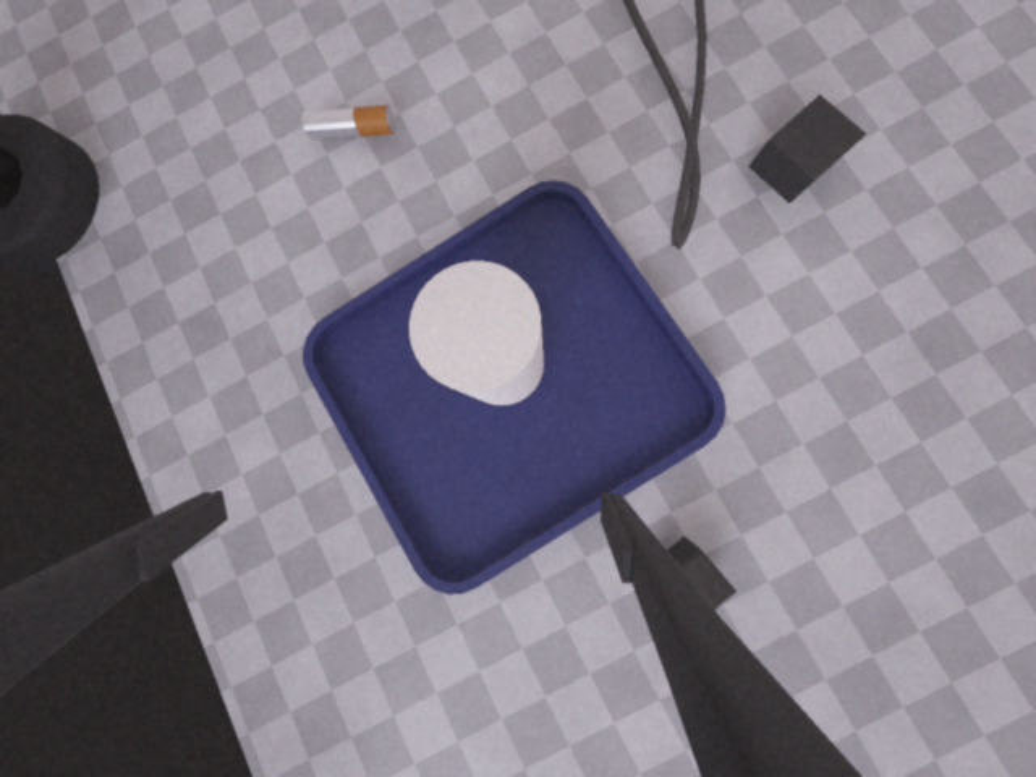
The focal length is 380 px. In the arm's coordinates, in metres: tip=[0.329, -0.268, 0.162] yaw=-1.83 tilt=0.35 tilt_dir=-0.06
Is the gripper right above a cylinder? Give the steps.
Cylinder: at (479, 332)
Spot straight below the gripper: (481, 465)
Error right in the picture ≈ 0.012 m
Error up in the picture ≈ 0.052 m
Picture right, in the arm's axes = (cos(yaw), sin(yaw)) = (cos(-1.83), sin(-1.83)) = (-0.256, -0.967)
Picture up, in the arm's axes = (-sin(yaw), cos(yaw)) = (0.967, -0.256)
Move = error right * picture right + error up * picture up = 0.012 * (-0.256, -0.967) + 0.052 * (0.967, -0.256) = (0.047, -0.025) m
Goal = tip + move = (0.329, -0.268) + (0.047, -0.025) = (0.376, -0.293) m
Length of the move = sqrt(0.047^2 + (-0.025)^2) = 0.053 m
Lined up (within 0.02 m)? 0.053 >= 0.02, so no
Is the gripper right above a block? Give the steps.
Block: at (805, 148)
Spot straight below the gripper: (481, 465)
Error right in the picture ≈ 0.163 m
Error up in the picture ≈ 0.158 m
Picture right, in the arm's axes = (cos(yaw), sin(yaw)) = (cos(-1.83), sin(-1.83)) = (-0.256, -0.967)
Picture up, in the arm's axes = (-sin(yaw), cos(yaw)) = (0.967, -0.256)
Move = error right * picture right + error up * picture up = 0.163 * (-0.256, -0.967) + 0.158 * (0.967, -0.256) = (0.111, -0.198) m
Goal = tip + move = (0.329, -0.268) + (0.111, -0.198) = (0.440, -0.466) m
Length of the move = sqrt(0.111^2 + (-0.198)^2) = 0.227 m
Lined up (within 0.02 m)? 0.227 >= 0.02, so no
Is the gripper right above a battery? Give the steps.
Battery: at (348, 122)
Spot straight below the gripper: (481, 465)
Error right in the picture ≈ -0.077 m
Error up in the picture ≈ 0.194 m
Picture right, in the arm's axes = (cos(yaw), sin(yaw)) = (cos(-1.83), sin(-1.83)) = (-0.256, -0.967)
Picture up, in the arm's axes = (-sin(yaw), cos(yaw)) = (0.967, -0.256)
Move = error right * picture right + error up * picture up = -0.077 * (-0.256, -0.967) + 0.194 * (0.967, -0.256) = (0.207, 0.025) m
Goal = tip + move = (0.329, -0.268) + (0.207, 0.025) = (0.536, -0.243) m
Length of the move = sqrt(0.207^2 + 0.025^2) = 0.209 m
Lined up (within 0.02 m)? 0.209 >= 0.02, so no
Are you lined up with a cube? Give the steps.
Cube: at (701, 572)
Spot straight below the gripper: (481, 465)
Error right in the picture ≈ 0.103 m
Error up in the picture ≈ -0.044 m
Picture right, in the arm's axes = (cos(yaw), sin(yaw)) = (cos(-1.83), sin(-1.83)) = (-0.256, -0.967)
Picture up, in the arm's axes = (-sin(yaw), cos(yaw)) = (0.967, -0.256)
Move = error right * picture right + error up * picture up = 0.103 * (-0.256, -0.967) + (-0.044) * (0.967, -0.256) = (-0.069, -0.088) m
Goal = tip + move = (0.329, -0.268) + (-0.069, -0.088) = (0.260, -0.356) m
Length of the move = sqrt((-0.069)^2 + (-0.088)^2) = 0.112 m
Lined up (within 0.02 m)? 0.112 >= 0.02, so no
